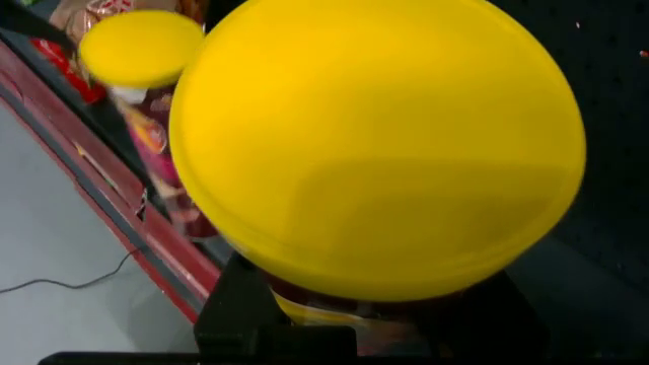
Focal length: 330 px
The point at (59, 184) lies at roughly 130.3 centimetres from the camera.
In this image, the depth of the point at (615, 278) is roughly 38.8 centimetres.
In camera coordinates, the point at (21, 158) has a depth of 134.5 centimetres.
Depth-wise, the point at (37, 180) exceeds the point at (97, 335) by 23.7 centimetres.
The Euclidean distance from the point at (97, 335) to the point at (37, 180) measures 66.0 centimetres.
